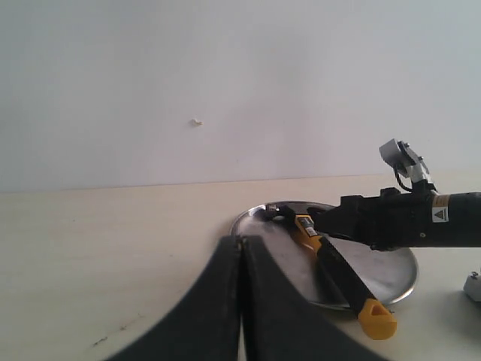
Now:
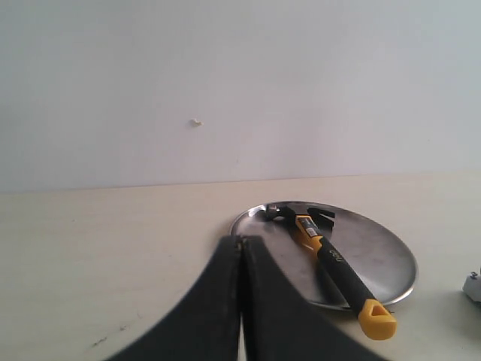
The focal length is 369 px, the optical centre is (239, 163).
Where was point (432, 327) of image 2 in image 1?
[433, 327]
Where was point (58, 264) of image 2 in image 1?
[57, 264]
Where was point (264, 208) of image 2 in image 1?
[264, 208]
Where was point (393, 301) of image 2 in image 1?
[393, 300]
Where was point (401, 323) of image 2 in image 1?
[402, 322]
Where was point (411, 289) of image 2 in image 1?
[412, 289]
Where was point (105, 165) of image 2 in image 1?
[105, 165]
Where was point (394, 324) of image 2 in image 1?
[395, 324]
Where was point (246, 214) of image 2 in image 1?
[246, 214]
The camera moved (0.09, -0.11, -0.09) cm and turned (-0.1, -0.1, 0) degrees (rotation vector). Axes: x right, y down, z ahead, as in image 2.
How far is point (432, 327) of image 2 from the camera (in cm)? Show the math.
Match in image 1: (433, 327)
Lens distortion: small
Corrected for the turn = (433, 327) rotated by (0.1, 0.1, 0) degrees = (434, 326)
Parallax in x = 434 − 432 = 2 px, too small to triangulate
Depth by eye ≈ 41.4 cm
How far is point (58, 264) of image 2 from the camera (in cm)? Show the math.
Match in image 1: (57, 264)
Lens distortion: small
Corrected for the turn = (57, 264) rotated by (0.1, 0.1, 0) degrees = (58, 263)
Parallax in y = 263 − 264 = -1 px, too small to triangulate
Depth by eye ≈ 47.5 cm
